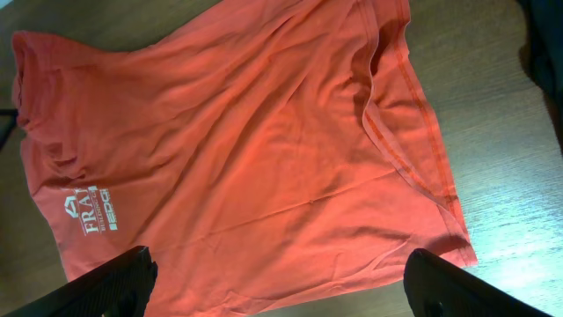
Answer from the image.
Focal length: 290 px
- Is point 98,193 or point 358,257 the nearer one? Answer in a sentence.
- The nearer to the camera, of point 98,193 and point 358,257, is point 358,257.
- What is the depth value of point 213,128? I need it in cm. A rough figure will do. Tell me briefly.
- The image puts point 213,128 at a depth of 41 centimetres.
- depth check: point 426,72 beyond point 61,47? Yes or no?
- No
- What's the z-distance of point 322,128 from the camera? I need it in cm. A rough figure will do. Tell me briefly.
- Measured from the camera, point 322,128 is 38 centimetres away.
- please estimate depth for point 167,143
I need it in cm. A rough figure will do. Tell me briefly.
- Point 167,143 is at a depth of 43 centimetres.
